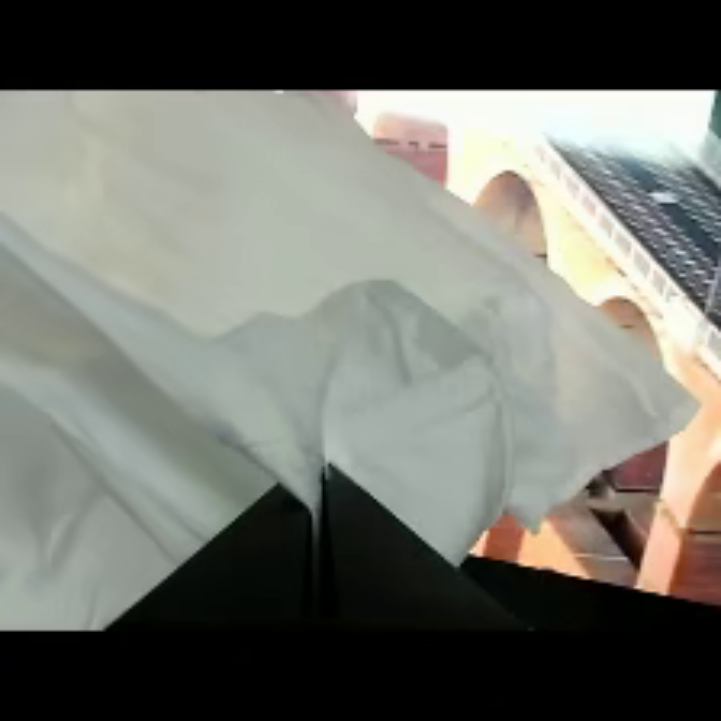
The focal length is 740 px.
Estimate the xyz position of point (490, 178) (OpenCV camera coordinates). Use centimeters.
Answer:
(9.9, -12.4, 41.2)

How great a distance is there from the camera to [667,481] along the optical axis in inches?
15.77

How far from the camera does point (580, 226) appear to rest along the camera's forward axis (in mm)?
407

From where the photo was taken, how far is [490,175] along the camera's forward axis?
412 millimetres

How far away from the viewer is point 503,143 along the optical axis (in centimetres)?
41.1

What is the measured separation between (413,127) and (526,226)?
84mm

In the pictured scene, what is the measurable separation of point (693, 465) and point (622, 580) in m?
0.07

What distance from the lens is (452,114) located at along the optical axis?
41.3 cm

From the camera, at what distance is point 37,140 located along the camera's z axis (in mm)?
418

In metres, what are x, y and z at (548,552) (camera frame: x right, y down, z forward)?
(0.130, 0.083, 0.406)

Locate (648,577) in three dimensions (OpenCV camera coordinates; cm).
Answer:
(18.2, 9.6, 40.1)

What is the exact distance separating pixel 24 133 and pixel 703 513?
1.412 ft

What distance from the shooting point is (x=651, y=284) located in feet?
1.32

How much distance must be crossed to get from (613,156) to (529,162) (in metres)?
0.04

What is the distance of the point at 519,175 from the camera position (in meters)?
0.41

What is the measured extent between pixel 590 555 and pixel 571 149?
0.22 metres

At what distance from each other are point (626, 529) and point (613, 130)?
0.717 feet

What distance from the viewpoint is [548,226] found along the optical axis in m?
0.41
